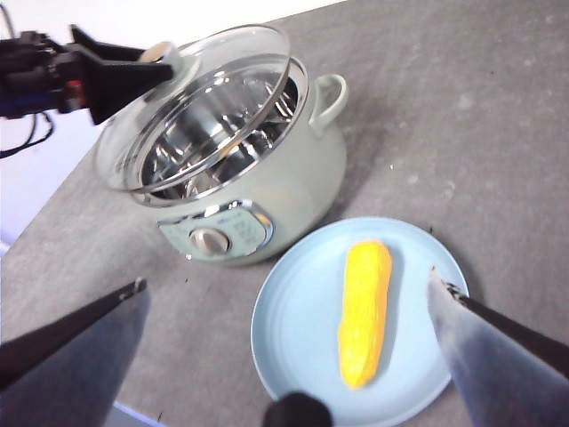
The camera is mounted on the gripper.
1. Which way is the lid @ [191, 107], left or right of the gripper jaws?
left
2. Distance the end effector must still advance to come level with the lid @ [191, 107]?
16.3 inches
